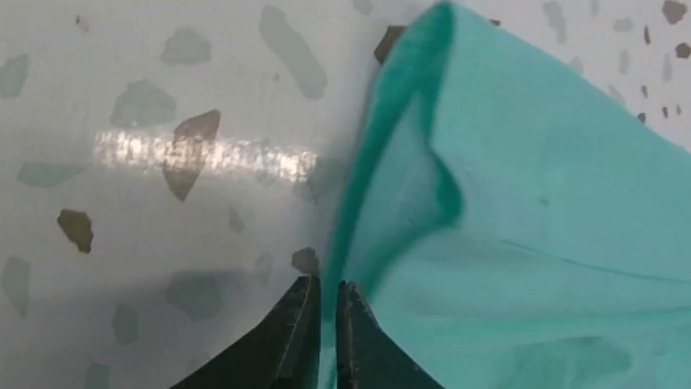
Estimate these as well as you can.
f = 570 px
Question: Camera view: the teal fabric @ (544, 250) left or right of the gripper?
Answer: right

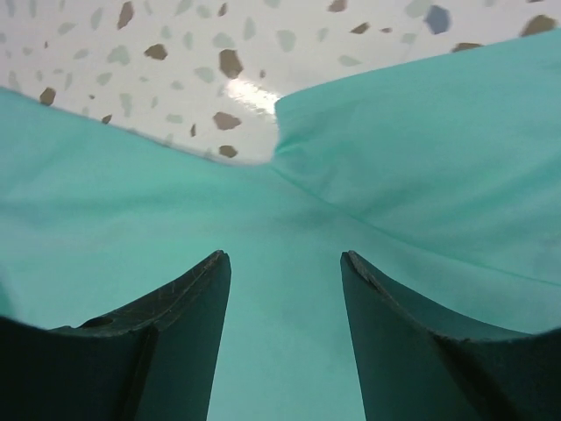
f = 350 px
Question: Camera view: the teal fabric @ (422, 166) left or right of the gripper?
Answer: right

